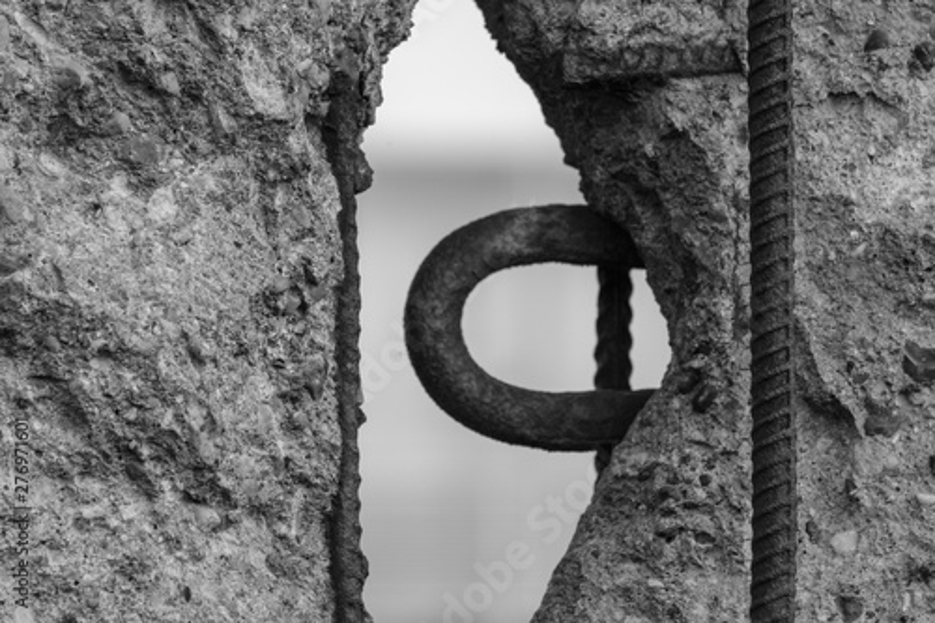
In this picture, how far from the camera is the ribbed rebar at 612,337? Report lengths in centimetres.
75.9 centimetres
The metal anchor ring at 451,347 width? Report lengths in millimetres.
69 millimetres
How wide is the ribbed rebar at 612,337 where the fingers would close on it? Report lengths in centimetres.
1.0 centimetres
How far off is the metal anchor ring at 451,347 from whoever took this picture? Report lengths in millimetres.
739 millimetres
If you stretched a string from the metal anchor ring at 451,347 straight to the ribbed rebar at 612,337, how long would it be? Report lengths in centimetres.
5.0 centimetres
